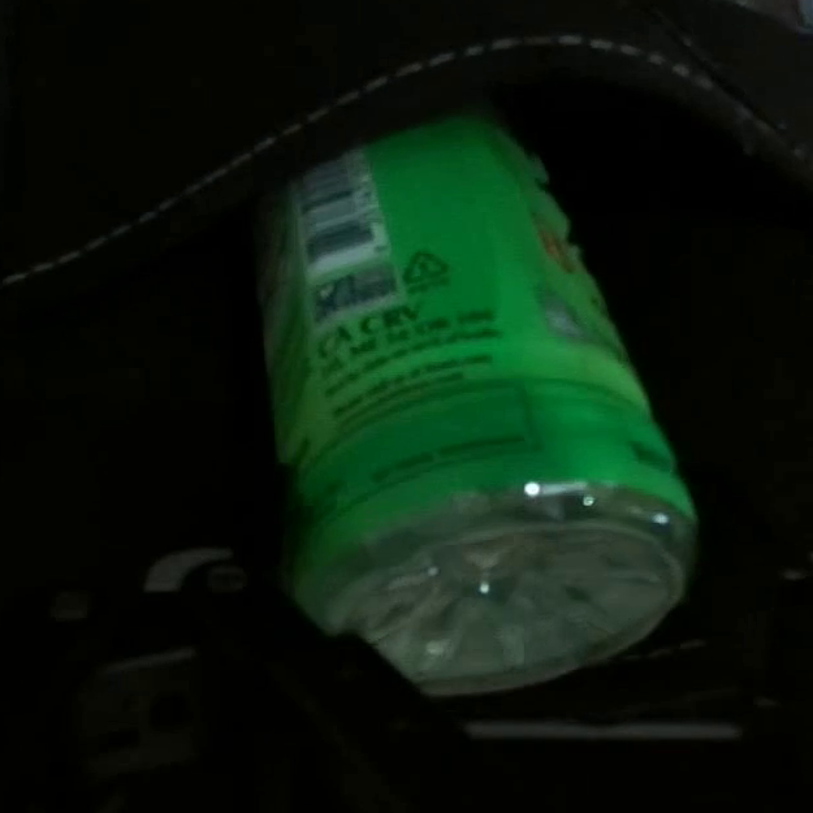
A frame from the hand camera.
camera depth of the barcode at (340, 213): 17.8 centimetres.
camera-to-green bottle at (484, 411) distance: 14.1 centimetres.
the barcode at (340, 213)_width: 1.5 centimetres.
